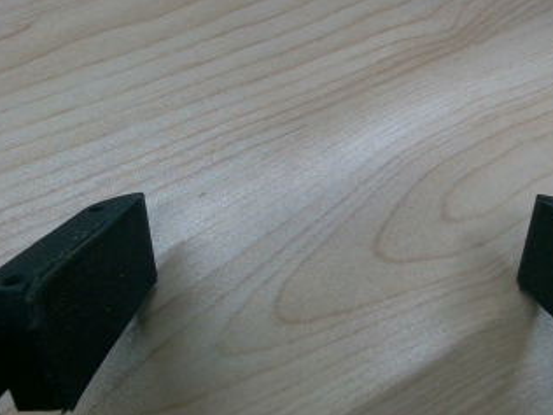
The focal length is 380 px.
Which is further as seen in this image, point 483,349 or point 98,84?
point 98,84

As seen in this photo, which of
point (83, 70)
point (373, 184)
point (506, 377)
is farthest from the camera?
point (83, 70)

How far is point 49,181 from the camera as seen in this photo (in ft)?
0.363

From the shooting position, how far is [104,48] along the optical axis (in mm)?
130

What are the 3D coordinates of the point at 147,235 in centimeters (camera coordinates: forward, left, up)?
(8.5, 2.8, -0.6)

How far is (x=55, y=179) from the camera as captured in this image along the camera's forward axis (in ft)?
0.363

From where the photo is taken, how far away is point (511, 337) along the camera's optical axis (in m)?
0.086

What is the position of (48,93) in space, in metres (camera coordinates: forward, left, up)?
(0.123, 0.071, 0.036)

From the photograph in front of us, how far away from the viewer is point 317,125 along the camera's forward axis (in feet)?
0.372

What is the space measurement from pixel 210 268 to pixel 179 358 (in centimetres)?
2.2

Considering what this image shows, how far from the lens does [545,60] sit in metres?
0.119

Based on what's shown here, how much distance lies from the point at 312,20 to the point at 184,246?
89 mm

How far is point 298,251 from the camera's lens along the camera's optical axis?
0.098 metres

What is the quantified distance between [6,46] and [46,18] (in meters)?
0.016

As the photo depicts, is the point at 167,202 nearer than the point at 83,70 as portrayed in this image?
Yes

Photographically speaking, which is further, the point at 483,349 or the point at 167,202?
the point at 167,202

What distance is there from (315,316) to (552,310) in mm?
51

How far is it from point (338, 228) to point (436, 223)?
2.6 centimetres

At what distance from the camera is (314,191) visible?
0.105m

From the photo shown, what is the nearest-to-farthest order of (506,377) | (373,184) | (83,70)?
(506,377)
(373,184)
(83,70)

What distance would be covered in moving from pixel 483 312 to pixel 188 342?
71 millimetres

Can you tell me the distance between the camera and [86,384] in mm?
65

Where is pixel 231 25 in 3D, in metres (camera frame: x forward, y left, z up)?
(0.132, 0.015, 0.063)
